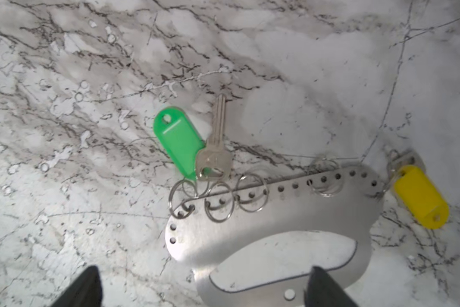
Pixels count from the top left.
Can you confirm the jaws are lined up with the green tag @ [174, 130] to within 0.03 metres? yes
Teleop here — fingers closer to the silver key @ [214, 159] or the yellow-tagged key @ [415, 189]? the silver key
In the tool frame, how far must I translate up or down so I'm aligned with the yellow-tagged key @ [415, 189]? down: 0.042 metres
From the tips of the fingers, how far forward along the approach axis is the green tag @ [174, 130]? 0.103 metres
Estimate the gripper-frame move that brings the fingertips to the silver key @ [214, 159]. right: 0.008 metres / down: 0.021 metres / forward: 0.099 metres
